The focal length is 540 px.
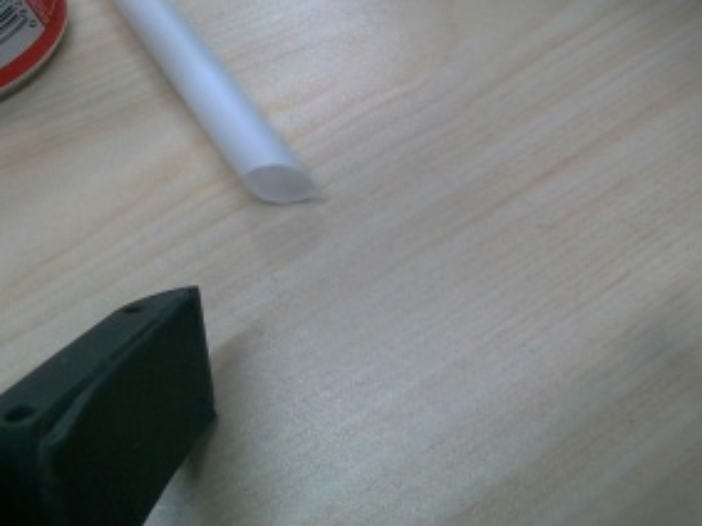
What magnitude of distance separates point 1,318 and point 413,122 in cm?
9.5

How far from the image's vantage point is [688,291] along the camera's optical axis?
3.98 inches

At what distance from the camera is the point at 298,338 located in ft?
0.345

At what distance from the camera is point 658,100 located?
4.89 inches

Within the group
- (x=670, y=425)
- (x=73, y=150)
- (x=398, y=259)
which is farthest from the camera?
(x=73, y=150)

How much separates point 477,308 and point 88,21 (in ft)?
0.425

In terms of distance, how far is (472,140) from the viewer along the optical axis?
0.123 m

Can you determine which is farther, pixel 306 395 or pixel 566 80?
pixel 566 80

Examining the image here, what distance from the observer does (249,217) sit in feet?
0.390

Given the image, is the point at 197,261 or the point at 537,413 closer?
the point at 537,413

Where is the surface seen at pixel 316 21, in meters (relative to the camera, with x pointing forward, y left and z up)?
(0.147, 0.009, 0.065)

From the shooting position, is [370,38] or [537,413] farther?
[370,38]

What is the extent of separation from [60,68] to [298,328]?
9.7cm

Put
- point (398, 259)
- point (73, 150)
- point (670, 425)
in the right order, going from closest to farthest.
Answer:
point (670, 425) → point (398, 259) → point (73, 150)

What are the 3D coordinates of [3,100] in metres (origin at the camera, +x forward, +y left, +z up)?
(0.142, 0.084, 0.040)

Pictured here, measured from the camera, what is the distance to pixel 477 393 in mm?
96

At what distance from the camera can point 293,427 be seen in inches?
3.83

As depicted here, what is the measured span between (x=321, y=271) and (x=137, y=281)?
3.7cm

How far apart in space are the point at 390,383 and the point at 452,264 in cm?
2.8

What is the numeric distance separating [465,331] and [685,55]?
97 millimetres

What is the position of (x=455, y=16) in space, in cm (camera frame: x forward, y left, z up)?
(14.3, -2.8, 6.6)

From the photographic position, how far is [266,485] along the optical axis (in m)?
0.093

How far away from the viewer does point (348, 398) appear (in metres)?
0.099
